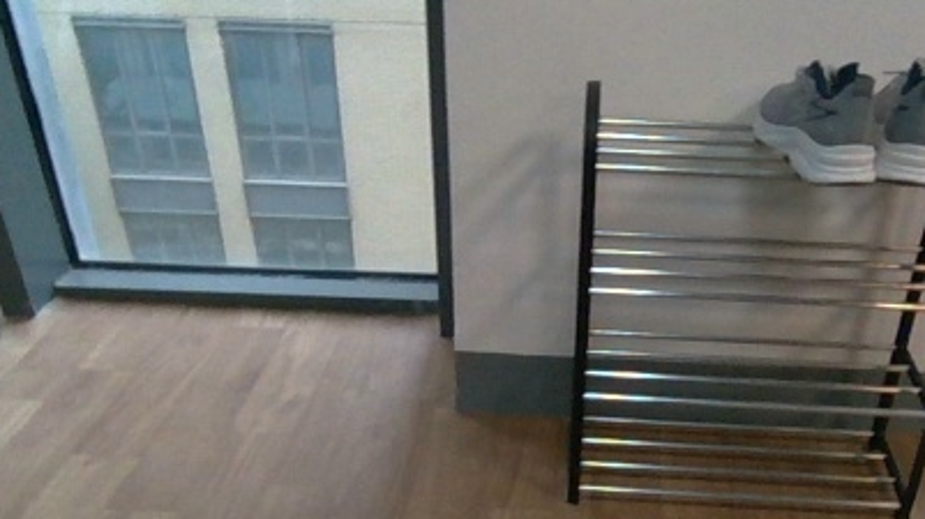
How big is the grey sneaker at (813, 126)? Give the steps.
Physical size ≈ 13.1 cm
Endpoints: (811, 65), (815, 181)
Size in the image = √((815 - 811)² + (181 - 65)²) = 116 px
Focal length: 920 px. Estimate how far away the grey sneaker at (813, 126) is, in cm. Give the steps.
Distance = focal length · physical size / size in the image = 920 · 13.1 / 116 = 103.9 cm
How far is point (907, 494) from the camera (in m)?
1.17
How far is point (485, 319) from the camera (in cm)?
133.5
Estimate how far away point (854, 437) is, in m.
1.33
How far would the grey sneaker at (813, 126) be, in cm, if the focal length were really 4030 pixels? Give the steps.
Distance = focal length · physical size / size in the image = 4030 · 13.1 / 116 = 455.1 cm
